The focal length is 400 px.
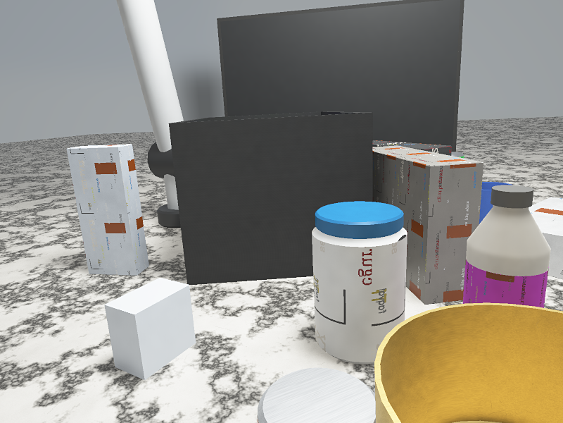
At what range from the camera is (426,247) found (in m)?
0.46

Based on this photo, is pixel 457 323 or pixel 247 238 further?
pixel 247 238

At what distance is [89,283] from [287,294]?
0.959ft

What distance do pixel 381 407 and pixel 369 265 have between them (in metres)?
0.16

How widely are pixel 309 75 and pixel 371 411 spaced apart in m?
0.94

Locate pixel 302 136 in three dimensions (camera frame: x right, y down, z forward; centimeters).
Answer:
(2.8, -9.7, 52.1)

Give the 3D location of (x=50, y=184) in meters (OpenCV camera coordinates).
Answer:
(-0.865, -0.101, 1.512)

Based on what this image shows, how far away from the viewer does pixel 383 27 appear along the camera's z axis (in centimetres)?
100.7

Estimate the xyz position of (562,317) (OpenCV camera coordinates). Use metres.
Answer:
(0.180, 0.068, 0.259)

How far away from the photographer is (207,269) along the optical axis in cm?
55.7

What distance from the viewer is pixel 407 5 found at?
3.231 feet

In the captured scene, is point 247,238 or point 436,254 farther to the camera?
point 247,238

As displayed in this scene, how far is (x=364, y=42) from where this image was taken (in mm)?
1023

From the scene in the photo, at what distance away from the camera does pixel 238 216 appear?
542 mm

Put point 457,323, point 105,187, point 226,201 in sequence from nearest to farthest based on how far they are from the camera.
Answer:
point 457,323 < point 226,201 < point 105,187

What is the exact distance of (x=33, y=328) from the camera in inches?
18.30

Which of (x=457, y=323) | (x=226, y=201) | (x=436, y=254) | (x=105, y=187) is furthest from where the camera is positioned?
(x=105, y=187)

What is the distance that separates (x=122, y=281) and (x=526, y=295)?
502mm

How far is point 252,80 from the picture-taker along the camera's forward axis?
109.7cm

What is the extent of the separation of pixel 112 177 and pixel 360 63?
72.3 centimetres

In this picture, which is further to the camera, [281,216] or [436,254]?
[281,216]

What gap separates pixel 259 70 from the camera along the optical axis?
3.567ft

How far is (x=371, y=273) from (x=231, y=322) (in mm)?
189
